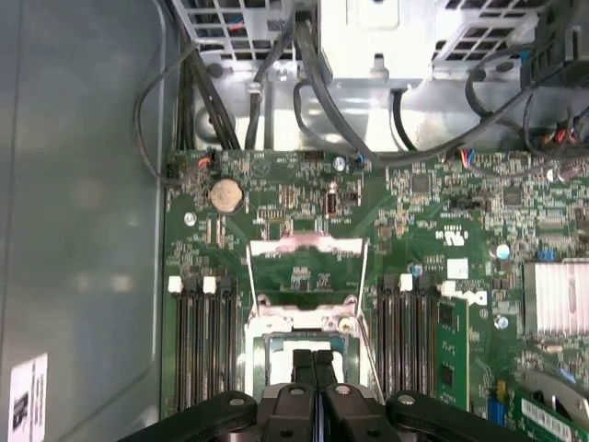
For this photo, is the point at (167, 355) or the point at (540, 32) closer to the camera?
the point at (540, 32)
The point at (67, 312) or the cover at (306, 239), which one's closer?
the point at (67, 312)
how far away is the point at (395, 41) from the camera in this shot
15.3 centimetres
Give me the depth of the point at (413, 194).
23.1 centimetres
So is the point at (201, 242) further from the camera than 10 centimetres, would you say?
yes
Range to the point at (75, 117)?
14.0 centimetres
